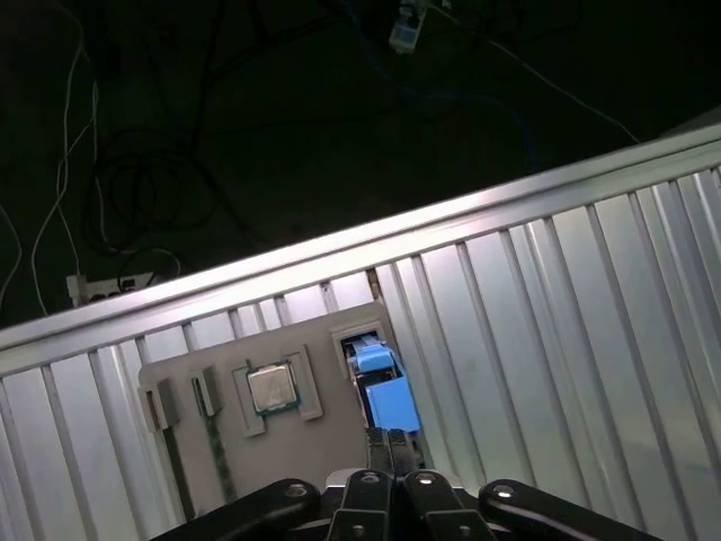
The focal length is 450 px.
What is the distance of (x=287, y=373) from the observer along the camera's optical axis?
349 mm

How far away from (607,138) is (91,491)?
1379 mm

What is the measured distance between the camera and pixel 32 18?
1.193 metres

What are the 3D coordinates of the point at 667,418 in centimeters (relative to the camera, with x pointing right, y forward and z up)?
(26.4, 37.8, -12.2)

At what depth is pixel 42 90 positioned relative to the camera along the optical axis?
47.00 inches

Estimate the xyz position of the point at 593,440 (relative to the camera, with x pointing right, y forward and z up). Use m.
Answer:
(0.198, 0.375, -0.139)

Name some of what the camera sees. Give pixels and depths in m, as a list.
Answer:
- processor chip (272,389): 0.347 m
- ribbed desk (541,337): 0.377 m
- grey fixture plate (328,440): 0.358 m
- disk (388,398): 0.213 m

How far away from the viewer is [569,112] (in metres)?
1.229

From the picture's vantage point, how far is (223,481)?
349 mm

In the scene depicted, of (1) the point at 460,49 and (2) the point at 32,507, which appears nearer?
(2) the point at 32,507

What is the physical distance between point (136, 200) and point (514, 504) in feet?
4.229

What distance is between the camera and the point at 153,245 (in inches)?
46.84

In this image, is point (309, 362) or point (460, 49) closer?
point (309, 362)

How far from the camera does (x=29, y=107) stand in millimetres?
1193

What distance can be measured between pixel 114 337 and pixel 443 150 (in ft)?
3.361

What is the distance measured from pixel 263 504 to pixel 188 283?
29.5 centimetres

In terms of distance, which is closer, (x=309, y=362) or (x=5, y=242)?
(x=309, y=362)

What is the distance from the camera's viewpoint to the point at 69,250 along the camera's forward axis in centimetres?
119.4
